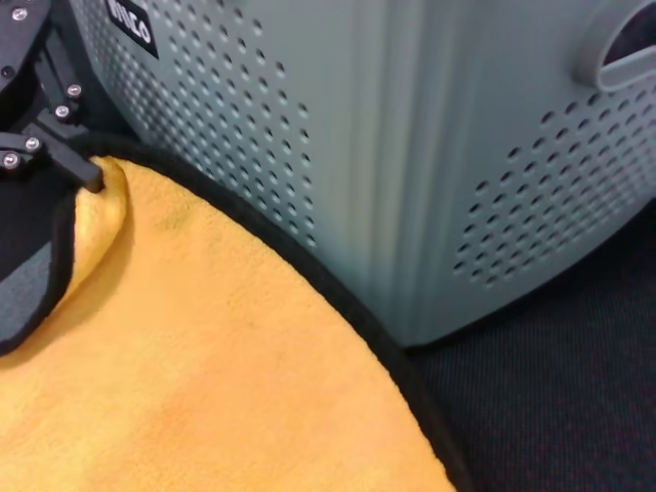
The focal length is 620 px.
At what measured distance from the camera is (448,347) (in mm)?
294

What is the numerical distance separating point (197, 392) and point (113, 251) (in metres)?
0.08

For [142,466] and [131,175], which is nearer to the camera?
[142,466]

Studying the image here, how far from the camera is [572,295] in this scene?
31.4 cm

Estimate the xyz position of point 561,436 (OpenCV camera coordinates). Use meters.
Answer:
(0.095, 0.079, 0.264)

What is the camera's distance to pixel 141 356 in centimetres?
27.9

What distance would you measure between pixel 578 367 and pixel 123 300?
0.21 meters

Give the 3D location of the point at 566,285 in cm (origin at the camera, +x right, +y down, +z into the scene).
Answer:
(11.7, 1.9, 31.7)

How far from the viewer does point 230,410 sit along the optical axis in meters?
0.26

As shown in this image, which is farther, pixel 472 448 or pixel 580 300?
pixel 580 300

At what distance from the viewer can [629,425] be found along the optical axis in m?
0.27

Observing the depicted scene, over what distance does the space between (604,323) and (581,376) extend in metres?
0.04

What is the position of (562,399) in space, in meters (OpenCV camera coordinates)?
(0.100, 0.067, 0.275)

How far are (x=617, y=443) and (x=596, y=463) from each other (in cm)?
1.5

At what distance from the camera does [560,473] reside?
253 mm

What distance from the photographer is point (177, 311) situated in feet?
0.94

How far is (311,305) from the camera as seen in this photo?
0.905 ft

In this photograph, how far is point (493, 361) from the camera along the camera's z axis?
0.29 metres

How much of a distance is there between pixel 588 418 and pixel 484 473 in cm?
5.4

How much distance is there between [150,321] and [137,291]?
0.02 meters
